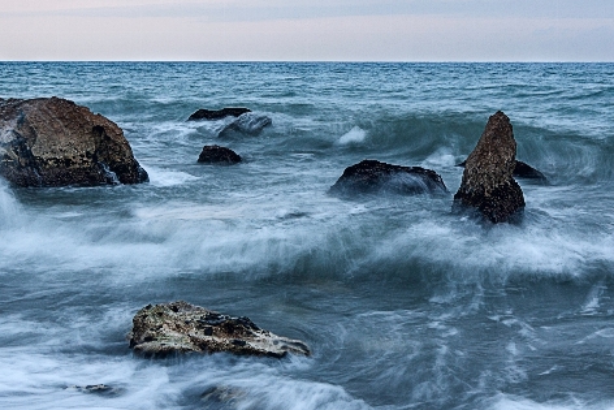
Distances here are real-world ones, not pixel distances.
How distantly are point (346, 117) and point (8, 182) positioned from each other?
13611mm

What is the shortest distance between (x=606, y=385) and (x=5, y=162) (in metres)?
8.44

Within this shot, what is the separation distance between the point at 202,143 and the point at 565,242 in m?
12.3

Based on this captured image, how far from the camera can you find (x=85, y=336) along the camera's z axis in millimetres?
5821

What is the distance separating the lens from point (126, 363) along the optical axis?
5.19 m

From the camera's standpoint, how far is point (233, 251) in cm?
821

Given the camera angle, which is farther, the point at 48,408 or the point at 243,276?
the point at 243,276

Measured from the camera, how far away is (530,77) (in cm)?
5516

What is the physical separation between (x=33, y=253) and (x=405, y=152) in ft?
37.3

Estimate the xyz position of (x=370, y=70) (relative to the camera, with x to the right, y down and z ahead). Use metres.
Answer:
(6.00, -12.67, 79.13)

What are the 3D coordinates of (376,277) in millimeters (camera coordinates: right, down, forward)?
(627, 652, 7515)

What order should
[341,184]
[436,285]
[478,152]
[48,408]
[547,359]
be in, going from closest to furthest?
1. [48,408]
2. [547,359]
3. [436,285]
4. [478,152]
5. [341,184]

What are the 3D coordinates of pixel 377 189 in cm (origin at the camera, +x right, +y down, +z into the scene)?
(93, -21, 1095)

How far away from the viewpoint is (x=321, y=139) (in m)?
19.9

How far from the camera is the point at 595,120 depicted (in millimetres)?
22184

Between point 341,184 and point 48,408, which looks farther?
point 341,184

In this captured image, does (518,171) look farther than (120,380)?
Yes

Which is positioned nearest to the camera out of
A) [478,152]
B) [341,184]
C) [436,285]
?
[436,285]

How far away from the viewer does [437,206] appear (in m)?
10.1

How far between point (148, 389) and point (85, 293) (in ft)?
7.99

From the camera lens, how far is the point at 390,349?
18.5 feet

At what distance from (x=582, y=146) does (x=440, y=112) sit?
7382mm

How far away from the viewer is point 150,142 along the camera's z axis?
767 inches
